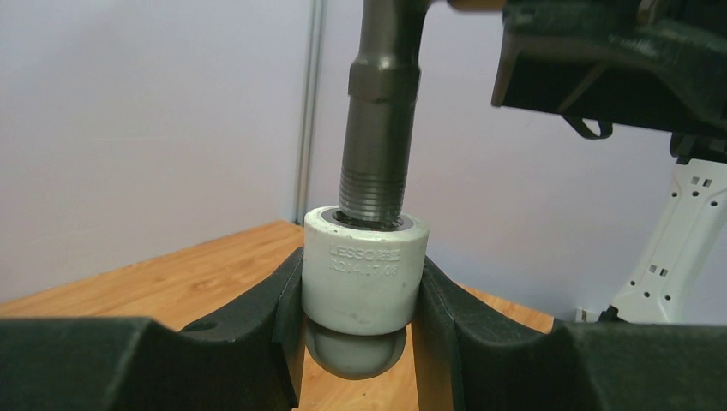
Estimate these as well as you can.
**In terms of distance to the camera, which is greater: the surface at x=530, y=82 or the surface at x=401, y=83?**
The surface at x=530, y=82 is further away.

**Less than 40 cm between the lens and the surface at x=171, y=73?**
No.

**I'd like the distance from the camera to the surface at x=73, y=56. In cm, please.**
Looks like 53.3 cm.

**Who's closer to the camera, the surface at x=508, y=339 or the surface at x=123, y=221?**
The surface at x=508, y=339 sits closer.

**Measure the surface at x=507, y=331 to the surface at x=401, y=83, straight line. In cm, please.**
Roughly 6.4 cm.

